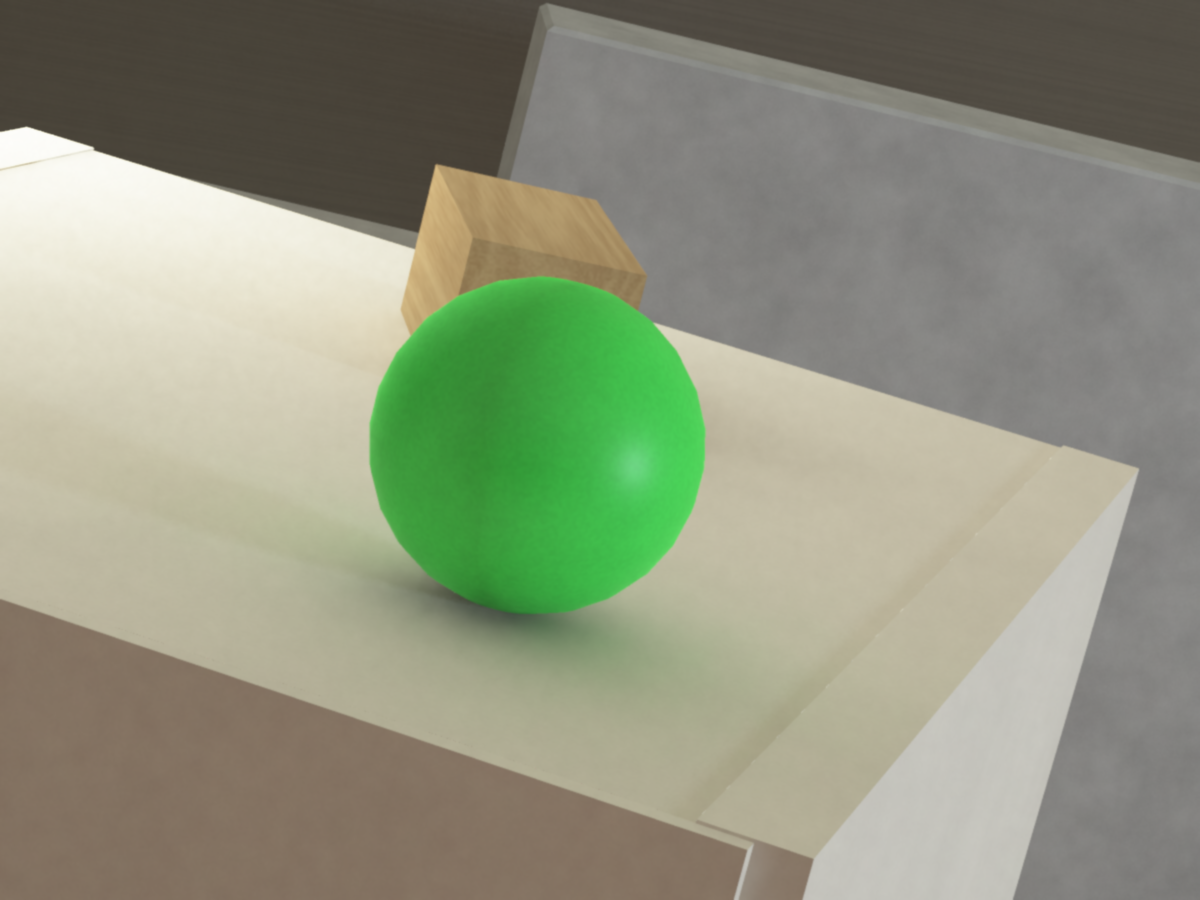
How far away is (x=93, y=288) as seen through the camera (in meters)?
0.694

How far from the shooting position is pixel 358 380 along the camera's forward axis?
677 mm

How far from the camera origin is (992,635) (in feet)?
2.018

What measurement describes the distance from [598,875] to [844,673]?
91mm

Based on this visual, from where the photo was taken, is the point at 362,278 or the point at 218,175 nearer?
the point at 362,278

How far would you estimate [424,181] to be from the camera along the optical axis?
354.9cm

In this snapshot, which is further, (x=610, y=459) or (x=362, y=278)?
(x=362, y=278)

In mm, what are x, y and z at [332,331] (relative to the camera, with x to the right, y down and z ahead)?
(-49, -22, 709)

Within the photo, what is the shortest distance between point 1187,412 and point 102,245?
2.029 m

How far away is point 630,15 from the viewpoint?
3578 mm

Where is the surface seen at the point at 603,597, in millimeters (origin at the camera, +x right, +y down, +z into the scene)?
(1, 21, 553)

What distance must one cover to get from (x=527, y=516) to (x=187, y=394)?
4.62 inches

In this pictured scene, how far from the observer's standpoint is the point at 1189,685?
2.747 m

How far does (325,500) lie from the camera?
595mm

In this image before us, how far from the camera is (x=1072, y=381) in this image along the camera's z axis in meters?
2.686

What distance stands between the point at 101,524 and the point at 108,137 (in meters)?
2.900

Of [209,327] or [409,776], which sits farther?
[209,327]
